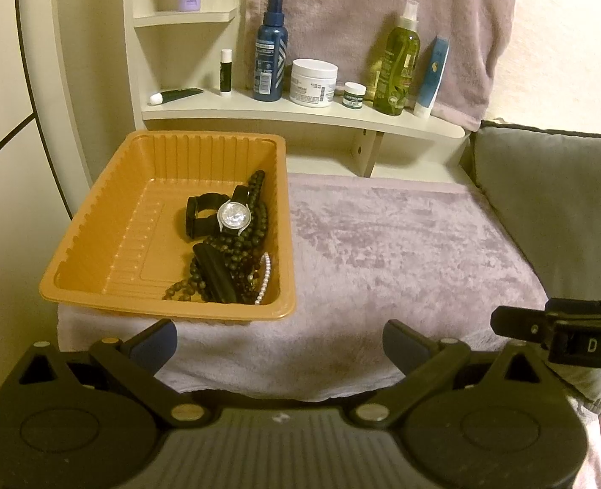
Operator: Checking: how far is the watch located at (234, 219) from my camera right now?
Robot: 32.0 centimeters
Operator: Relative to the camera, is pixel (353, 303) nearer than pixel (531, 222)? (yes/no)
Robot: Yes
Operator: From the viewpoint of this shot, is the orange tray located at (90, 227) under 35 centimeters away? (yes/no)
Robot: Yes
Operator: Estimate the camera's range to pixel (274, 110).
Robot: 39.2 centimeters
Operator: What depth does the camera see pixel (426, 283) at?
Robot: 34.8 centimeters
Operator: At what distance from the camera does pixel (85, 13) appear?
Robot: 29.8 centimeters
